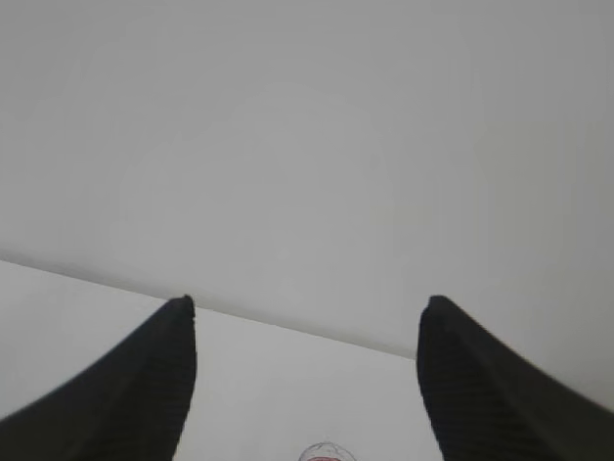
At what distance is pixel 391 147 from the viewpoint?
456mm

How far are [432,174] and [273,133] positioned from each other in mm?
161

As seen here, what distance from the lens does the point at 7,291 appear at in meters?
0.57

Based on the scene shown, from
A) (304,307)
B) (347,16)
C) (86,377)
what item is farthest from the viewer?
(304,307)

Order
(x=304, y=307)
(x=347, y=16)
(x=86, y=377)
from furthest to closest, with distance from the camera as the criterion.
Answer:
(x=304, y=307) → (x=347, y=16) → (x=86, y=377)

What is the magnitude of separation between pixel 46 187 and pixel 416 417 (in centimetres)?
48.6

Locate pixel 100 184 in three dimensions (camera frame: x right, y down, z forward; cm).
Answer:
(-23.4, -5.2, 54.5)

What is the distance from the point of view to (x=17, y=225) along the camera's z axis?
1.976 ft

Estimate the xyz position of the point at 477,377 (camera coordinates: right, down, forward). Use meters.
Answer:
(0.030, 0.026, 0.087)

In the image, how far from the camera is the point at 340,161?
1.556ft

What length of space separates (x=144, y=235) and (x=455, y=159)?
36.2 centimetres

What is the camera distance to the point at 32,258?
62.8 centimetres

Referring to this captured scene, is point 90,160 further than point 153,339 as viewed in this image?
Yes

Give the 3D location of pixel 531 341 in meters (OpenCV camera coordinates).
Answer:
(0.252, 0.124, 0.548)

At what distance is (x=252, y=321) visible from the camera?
59.3 cm

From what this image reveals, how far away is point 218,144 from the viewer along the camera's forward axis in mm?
490

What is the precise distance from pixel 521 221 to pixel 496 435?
43.5cm

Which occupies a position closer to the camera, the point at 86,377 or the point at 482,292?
the point at 86,377

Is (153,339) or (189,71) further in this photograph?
(189,71)

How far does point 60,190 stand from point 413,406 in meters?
0.46

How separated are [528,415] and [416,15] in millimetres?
383

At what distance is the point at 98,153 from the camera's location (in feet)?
1.72

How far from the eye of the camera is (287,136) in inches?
18.53
